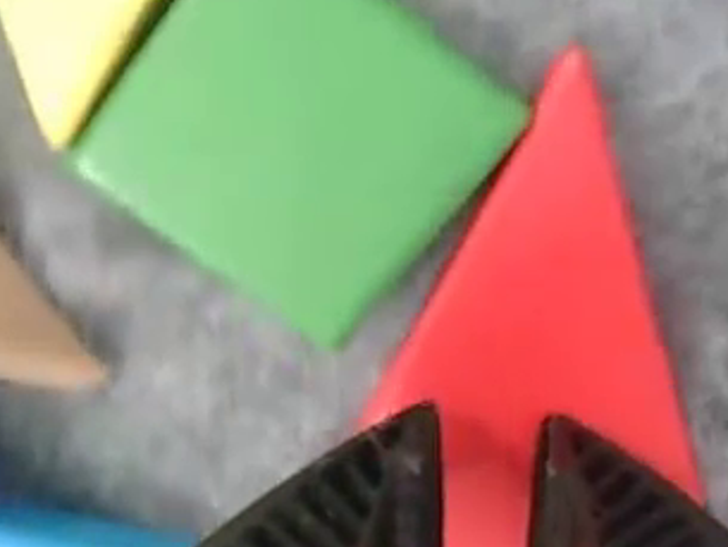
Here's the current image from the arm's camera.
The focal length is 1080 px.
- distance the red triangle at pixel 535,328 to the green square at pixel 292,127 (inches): 1.4
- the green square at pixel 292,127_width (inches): 1.4
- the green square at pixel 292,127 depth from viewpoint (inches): 4.5
